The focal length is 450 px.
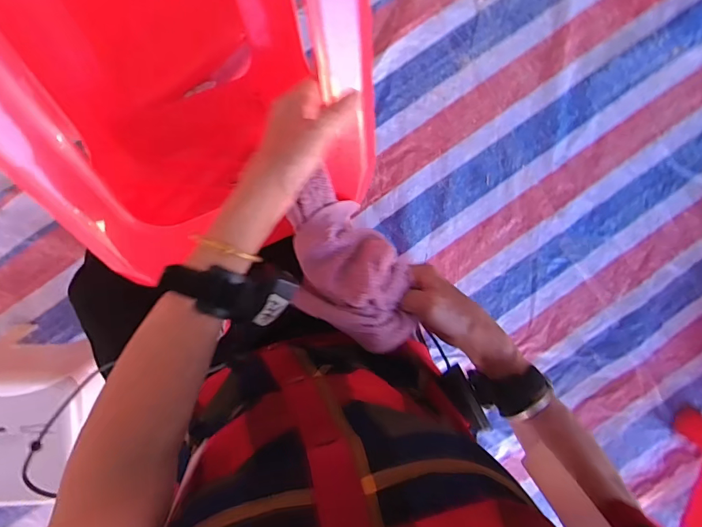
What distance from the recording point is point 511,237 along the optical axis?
3.622ft

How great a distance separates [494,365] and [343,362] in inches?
5.75

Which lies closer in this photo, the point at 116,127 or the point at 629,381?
the point at 116,127

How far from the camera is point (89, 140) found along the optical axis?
0.561 metres

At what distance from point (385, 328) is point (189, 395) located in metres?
0.185

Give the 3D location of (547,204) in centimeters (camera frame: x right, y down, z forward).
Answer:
(48.6, -14.6, 110.1)

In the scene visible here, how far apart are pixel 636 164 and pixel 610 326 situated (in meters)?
0.415

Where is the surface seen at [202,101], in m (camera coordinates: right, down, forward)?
(-0.214, -0.234, 0.643)

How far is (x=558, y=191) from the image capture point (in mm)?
1096

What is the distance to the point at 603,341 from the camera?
3.831 ft

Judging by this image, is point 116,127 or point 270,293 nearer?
point 270,293

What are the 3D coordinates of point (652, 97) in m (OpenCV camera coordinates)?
(0.707, -0.390, 1.044)

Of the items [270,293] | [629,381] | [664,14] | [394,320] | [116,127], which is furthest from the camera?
[629,381]

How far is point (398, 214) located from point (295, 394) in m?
0.742

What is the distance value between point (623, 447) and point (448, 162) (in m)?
0.900

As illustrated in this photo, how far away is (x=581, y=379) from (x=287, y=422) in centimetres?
105.6

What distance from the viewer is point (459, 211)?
42.67 inches

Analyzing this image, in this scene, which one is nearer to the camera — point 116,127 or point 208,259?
point 208,259

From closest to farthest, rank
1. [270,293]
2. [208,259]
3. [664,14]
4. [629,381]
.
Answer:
[208,259] < [270,293] < [664,14] < [629,381]

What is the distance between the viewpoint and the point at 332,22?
0.346 m

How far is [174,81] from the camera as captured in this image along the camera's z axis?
62.1 centimetres

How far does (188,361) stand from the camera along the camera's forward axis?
311 mm

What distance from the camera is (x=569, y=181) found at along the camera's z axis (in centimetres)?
109.4
